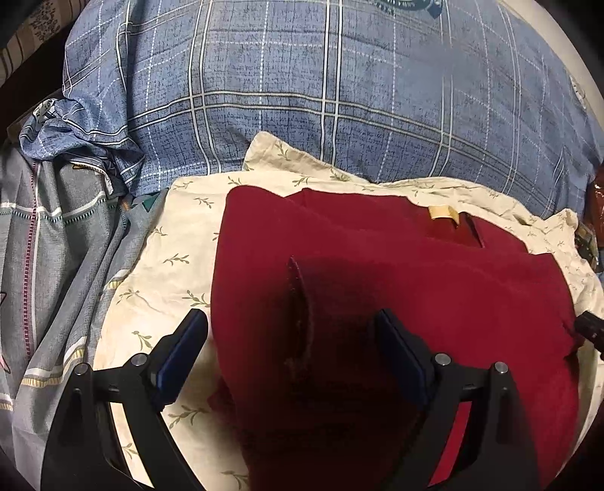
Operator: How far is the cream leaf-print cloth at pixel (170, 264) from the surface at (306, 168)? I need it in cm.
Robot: About 16.6 centimeters.
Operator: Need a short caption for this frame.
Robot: Gripper over a pile of fabrics
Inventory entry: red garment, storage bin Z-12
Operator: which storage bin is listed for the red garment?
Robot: Bin Z-12
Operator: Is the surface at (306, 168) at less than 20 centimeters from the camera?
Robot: No.
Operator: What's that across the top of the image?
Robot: It's a piece of blue plaid fabric with white lines, bunched up or wrapped around something.
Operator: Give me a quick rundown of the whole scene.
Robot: A gripper's black fingers reach in from the bottom over a pile of cloth. A dark red piece sits on a cream leaf-print one, with blue plaid fabric behind and gray striped fabric on the left.
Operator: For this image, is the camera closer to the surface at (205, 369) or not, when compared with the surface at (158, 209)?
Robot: Yes.
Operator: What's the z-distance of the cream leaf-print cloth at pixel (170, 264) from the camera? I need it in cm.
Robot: About 16.4 centimeters.
